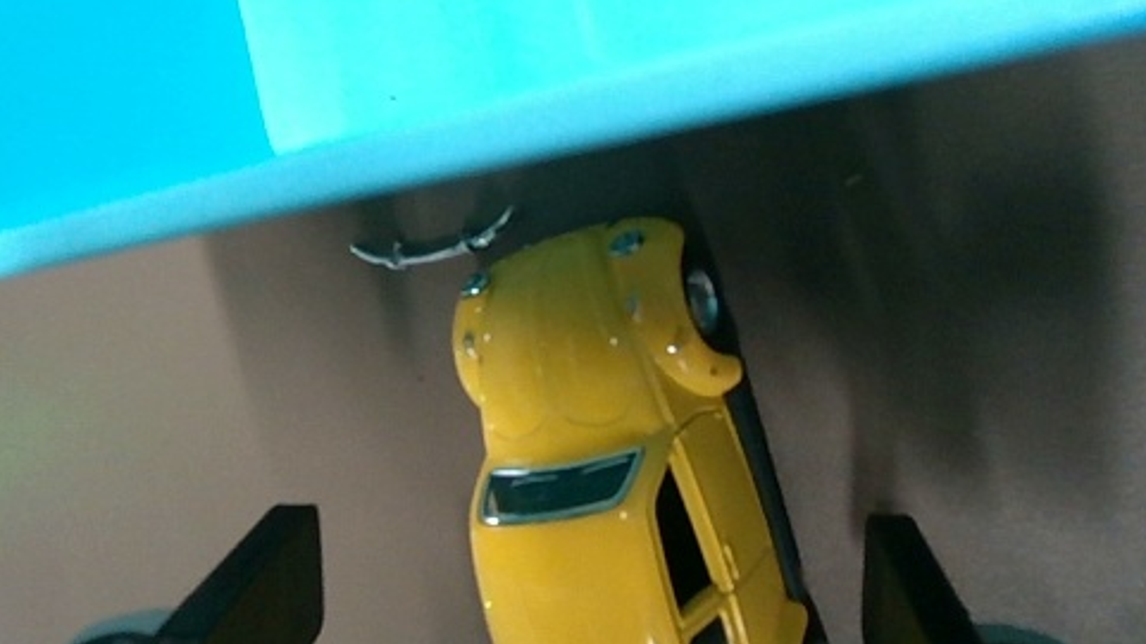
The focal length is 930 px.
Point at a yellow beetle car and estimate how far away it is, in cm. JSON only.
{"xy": [658, 640], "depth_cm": 13.6}
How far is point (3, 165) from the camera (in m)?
0.146
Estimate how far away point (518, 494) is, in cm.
14.9
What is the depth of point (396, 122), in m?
0.182
